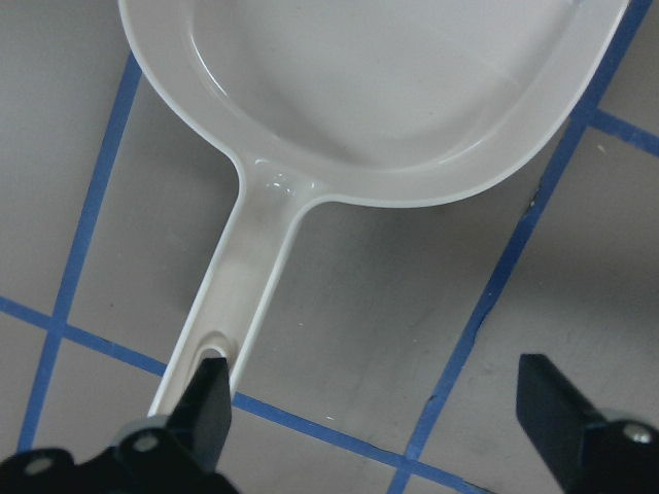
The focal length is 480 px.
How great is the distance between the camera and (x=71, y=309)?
30.8 cm

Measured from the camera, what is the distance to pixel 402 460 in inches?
12.91

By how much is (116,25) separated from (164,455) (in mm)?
261

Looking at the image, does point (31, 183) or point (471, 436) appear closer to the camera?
point (31, 183)

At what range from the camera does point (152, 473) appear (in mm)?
86

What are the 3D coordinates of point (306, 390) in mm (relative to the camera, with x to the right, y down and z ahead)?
(-21, 96, 318)

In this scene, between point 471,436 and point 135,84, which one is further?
point 471,436

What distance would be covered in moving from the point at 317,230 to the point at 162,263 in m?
0.100

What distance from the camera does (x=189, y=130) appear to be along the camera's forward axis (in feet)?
0.931

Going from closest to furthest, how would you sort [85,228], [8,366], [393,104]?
[393,104], [85,228], [8,366]

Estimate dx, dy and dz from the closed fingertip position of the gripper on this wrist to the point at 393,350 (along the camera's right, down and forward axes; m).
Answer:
(0.025, 0.029, 0.152)

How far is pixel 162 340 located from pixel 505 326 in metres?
0.220

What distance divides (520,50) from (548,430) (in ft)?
0.711

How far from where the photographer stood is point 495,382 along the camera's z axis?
0.315 meters

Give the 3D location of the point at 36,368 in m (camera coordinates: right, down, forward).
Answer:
(-0.199, 0.082, 0.317)

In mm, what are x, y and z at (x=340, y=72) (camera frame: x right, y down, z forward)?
(1, -98, 272)

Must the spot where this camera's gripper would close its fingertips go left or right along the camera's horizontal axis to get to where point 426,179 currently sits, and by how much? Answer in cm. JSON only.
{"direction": "right", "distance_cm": 3.8}

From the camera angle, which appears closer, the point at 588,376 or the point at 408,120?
the point at 408,120

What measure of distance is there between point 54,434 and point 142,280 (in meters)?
0.131

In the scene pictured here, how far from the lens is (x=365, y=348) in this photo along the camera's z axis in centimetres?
31.1

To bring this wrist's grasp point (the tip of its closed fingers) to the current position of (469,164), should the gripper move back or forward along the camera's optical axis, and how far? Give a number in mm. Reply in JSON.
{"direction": "forward", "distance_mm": 104}

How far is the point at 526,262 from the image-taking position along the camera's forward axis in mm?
298

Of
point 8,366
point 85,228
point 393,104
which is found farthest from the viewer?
point 8,366

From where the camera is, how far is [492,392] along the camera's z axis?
0.316 m

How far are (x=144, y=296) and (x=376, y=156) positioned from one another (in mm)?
170

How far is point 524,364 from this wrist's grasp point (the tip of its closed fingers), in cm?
4.7

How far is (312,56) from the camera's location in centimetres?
27.1
